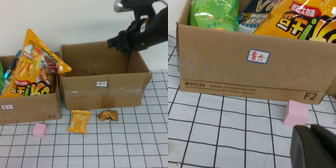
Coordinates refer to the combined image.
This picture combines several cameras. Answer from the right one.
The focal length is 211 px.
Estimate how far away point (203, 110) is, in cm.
42.6
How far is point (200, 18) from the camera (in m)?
0.451
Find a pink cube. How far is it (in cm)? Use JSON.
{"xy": [295, 112], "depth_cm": 40.7}
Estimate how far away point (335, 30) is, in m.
0.444
